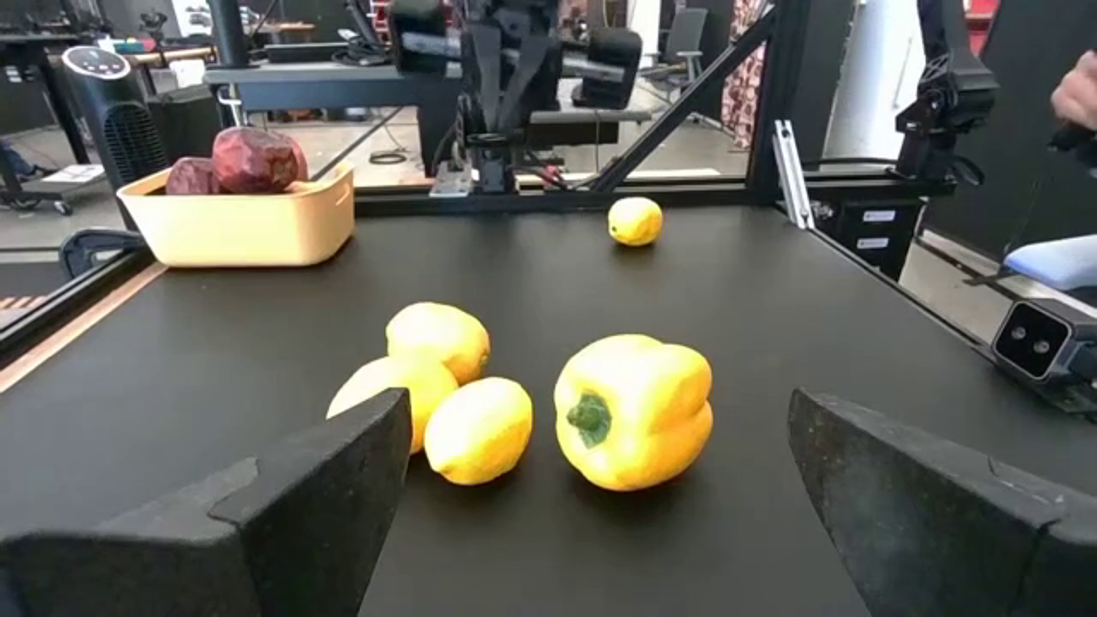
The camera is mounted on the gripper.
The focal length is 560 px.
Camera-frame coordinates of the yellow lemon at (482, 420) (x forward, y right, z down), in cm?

(28.9, -3.7, 5.5)

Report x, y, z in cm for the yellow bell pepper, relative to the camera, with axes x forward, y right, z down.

(27.7, 3.8, 4.1)

